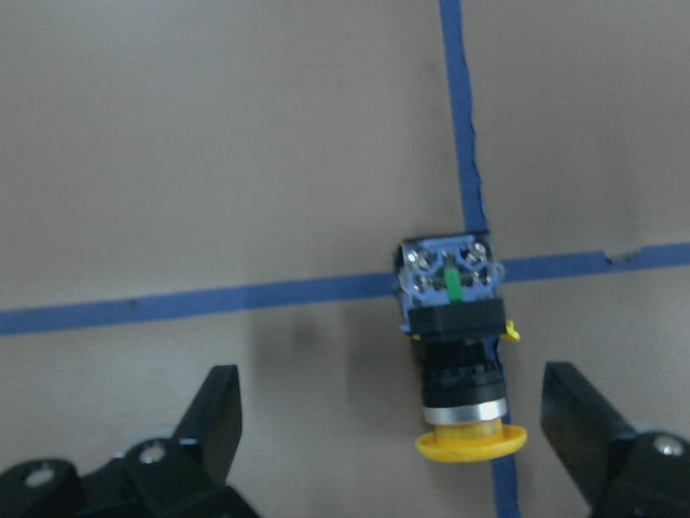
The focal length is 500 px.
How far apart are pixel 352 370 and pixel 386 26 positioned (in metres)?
0.147

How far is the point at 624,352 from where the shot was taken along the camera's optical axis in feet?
0.684

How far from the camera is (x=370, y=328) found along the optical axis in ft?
0.664

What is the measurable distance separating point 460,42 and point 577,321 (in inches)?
5.08

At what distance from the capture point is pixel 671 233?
0.216m

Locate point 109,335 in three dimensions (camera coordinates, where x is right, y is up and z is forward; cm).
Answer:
(-9.5, -3.0, 19.5)

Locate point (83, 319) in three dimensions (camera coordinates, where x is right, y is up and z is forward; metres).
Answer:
(-0.105, -0.024, 0.195)

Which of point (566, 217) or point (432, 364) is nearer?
point (432, 364)

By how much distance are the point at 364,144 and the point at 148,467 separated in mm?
151

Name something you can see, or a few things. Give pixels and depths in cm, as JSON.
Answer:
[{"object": "button", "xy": [458, 344], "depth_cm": 17.6}]

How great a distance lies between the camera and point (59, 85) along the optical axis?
20.5cm

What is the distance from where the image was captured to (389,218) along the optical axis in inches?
8.20

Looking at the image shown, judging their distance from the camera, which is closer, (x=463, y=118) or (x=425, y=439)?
(x=425, y=439)

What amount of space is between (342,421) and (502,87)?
0.510 feet

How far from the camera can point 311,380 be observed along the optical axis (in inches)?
7.81

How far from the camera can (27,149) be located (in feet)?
0.661

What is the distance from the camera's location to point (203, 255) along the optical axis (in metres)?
0.201

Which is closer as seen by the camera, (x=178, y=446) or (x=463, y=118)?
(x=178, y=446)
